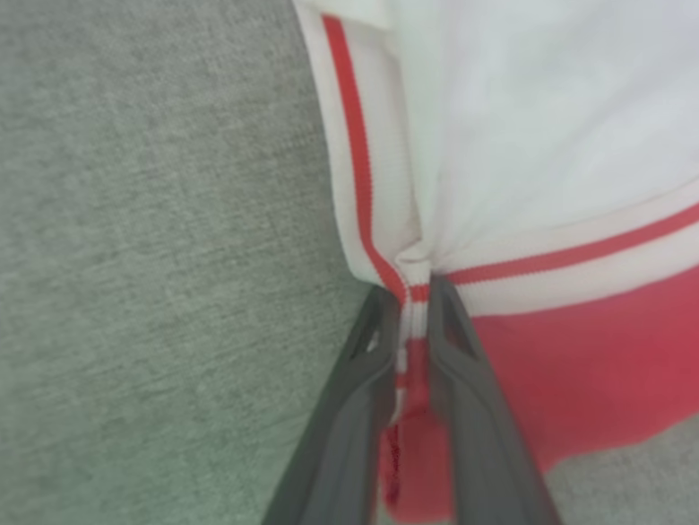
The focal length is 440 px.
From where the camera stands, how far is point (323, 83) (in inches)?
3.42

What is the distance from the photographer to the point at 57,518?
106mm

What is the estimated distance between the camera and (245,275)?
9.4cm

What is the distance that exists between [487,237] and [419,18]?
0.04 m

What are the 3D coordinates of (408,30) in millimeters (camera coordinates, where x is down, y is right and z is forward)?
(-44, 11, 82)

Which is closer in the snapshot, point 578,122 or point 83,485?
point 578,122

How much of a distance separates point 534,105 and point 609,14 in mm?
24

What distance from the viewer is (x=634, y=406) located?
0.09 m

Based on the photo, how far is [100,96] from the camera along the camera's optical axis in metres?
0.09

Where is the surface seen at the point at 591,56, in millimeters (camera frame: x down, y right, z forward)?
(-42, 49, 81)

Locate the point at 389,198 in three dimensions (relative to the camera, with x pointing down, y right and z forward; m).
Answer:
(-0.013, 0.008, 0.089)

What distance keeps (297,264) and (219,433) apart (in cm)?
4.1

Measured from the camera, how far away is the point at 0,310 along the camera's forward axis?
99mm

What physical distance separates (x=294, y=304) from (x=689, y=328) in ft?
0.30

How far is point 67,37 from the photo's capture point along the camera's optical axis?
0.09 m

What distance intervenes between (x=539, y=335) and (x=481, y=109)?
51mm

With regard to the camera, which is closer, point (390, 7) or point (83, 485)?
point (390, 7)

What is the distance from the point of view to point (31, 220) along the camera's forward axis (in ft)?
0.31

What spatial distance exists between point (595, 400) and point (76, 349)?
114 millimetres

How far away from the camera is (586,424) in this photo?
0.10 meters
